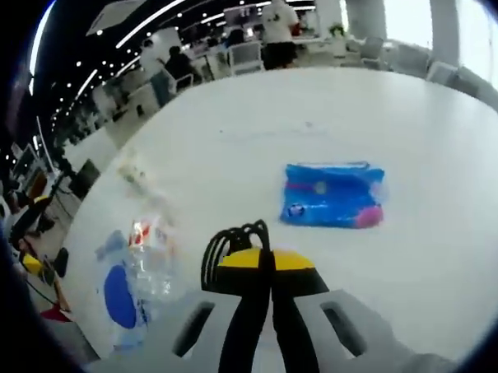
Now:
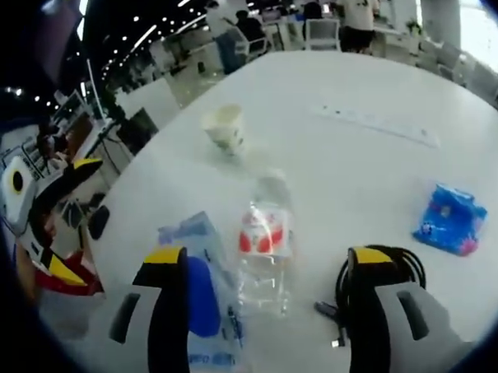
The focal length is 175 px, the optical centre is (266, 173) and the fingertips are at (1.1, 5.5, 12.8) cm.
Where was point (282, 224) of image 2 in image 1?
[151, 223]
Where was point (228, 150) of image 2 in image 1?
[134, 183]
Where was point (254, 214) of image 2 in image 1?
[136, 221]
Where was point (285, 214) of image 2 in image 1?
[156, 217]
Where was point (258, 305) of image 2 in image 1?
[152, 292]
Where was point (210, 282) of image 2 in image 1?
[126, 282]
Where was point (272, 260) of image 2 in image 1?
[141, 248]
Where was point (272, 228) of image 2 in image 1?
[143, 227]
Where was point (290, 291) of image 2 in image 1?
[171, 276]
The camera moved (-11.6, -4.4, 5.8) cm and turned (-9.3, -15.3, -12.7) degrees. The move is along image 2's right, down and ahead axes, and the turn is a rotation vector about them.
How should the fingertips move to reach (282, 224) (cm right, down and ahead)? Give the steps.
Same point in image 1: (151, 223)
Lens distortion: too large to triangulate
Depth by eye ≈ 15.9 cm
Right of the camera ≈ 1.5 cm
Down from the camera ≈ 4.8 cm
From the fingertips = (right, down, depth) − fingertips = (1.5, 4.8, 15.9) − (1.1, 5.5, 12.8) = (0.4, -0.7, 3.1) cm
Would the fingertips close on that exact spot? no
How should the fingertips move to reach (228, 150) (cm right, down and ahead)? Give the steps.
Same point in image 1: (134, 183)
Lens distortion: too large to triangulate
Depth by eye ≈ 28.1 cm
Right of the camera ≈ -6.2 cm
Down from the camera ≈ -3.9 cm
From the fingertips = (right, down, depth) − fingertips = (-6.2, -3.9, 28.1) − (1.1, 5.5, 12.8) = (-7.3, -9.4, 15.3) cm
Would the fingertips close on that exact spot? no
